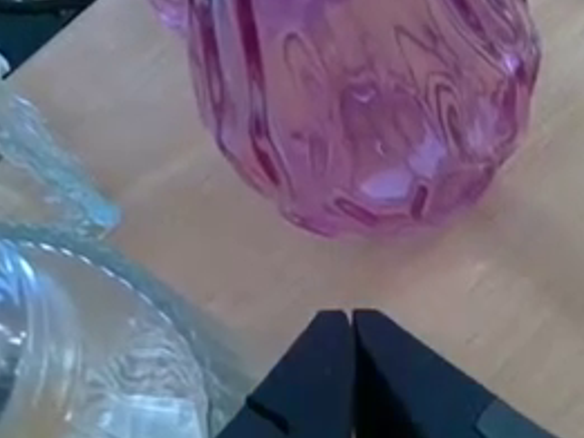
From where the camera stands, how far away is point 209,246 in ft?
0.558

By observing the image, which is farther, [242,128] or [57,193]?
[57,193]

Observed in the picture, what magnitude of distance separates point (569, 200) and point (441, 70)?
0.055m

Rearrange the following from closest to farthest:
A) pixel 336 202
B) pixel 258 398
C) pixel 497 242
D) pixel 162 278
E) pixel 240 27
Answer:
pixel 258 398, pixel 240 27, pixel 336 202, pixel 497 242, pixel 162 278

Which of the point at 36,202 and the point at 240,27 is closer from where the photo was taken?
the point at 240,27

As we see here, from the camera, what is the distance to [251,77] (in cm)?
10.6

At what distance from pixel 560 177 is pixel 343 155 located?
0.195 ft

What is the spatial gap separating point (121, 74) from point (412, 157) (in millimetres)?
111

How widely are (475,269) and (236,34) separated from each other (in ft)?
0.243

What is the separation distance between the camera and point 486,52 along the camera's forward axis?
0.359 ft

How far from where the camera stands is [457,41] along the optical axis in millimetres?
107

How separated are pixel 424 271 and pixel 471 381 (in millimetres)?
74

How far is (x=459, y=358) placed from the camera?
0.468 feet

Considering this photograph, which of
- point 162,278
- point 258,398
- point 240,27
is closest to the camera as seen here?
point 258,398

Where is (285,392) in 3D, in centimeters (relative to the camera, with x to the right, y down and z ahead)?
(-0.1, 1.8, 7.6)

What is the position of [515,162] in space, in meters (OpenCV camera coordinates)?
(0.047, -0.012, 0.155)

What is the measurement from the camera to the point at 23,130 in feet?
0.520

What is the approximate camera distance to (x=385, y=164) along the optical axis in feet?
0.381

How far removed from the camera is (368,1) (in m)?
0.102

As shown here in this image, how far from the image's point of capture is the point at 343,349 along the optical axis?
0.289ft

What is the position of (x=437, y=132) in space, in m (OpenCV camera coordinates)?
(0.023, -0.013, 0.114)

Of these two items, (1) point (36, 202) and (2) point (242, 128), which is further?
(1) point (36, 202)

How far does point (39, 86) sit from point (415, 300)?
12.7 cm
